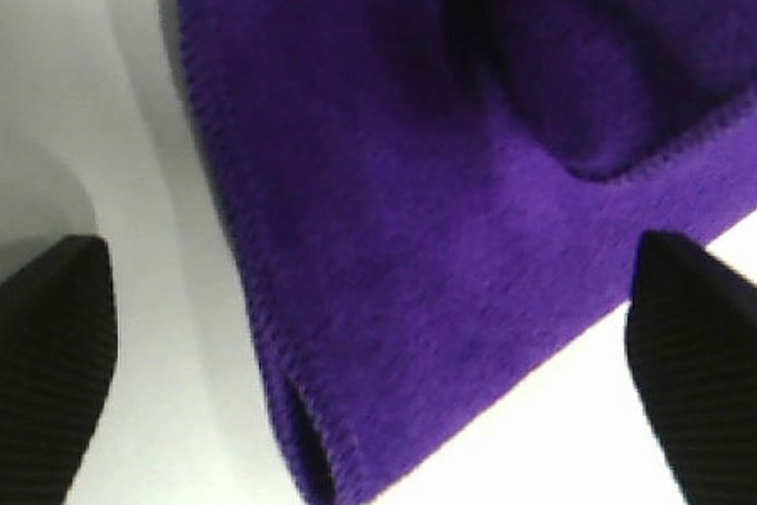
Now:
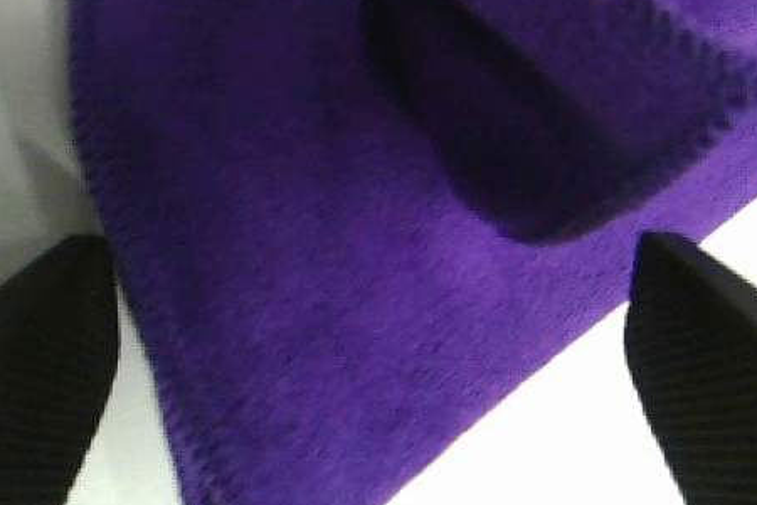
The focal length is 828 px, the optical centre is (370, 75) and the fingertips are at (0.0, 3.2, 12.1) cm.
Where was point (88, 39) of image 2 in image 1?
out of view
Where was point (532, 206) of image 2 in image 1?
[612, 141]
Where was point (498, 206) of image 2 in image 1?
[577, 142]
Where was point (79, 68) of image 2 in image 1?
out of view
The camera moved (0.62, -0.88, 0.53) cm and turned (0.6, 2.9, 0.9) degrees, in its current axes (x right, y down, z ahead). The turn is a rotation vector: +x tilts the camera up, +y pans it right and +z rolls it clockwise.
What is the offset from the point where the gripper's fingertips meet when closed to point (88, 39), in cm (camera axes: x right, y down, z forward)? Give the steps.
In image 1: out of view, so can't triangulate
Depth by eye ≈ 11.2 cm
Right of the camera = (x − centre x) × depth / focal length = (88 − 370) × 11.2 / 828 = -3.8 cm
Down from the camera = (y − centre y) × depth / focal length = (39 − 75) × 11.2 / 828 = -0.5 cm
Offset = (right, down, depth) − fingertips = (-3.8, -0.5, 11.2) − (0.0, 3.2, 12.1) = (-3.8, -3.7, -0.9) cm
Between the fingers? no
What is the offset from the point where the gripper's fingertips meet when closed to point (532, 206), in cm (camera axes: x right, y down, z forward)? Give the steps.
In image 1: (612, 141)
Lens distortion: small
Corrected for the turn = (612, 141) rotated by (-0.6, -2.9, -0.9) degrees = (568, 145)
Parallax in y = 145 − 206 = -61 px
Pixels from centre = 145 − 75 = 70 px
Depth = (focal length × move down − pixels from centre × move ahead) / parallax = (828 × (-0.88) − 70 × 0.53) / (-61) = (-728.64 − 37.1) / (-61) = -765.74 / (-61) = 12.6 cm
Right of the camera = (x − centre x) × depth / focal length = (532 − 370) × 12.6 / 828 = 2.5 cm
Down from the camera = (y − centre y) × depth / focal length = (206 − 75) × 12.6 / 828 = 2.0 cm
Offset = (right, down, depth) − fingertips = (2.5, 2.0, 12.6) − (0.0, 3.2, 12.1) = (2.5, -1.2, 0.5) cm
Between the fingers? maybe
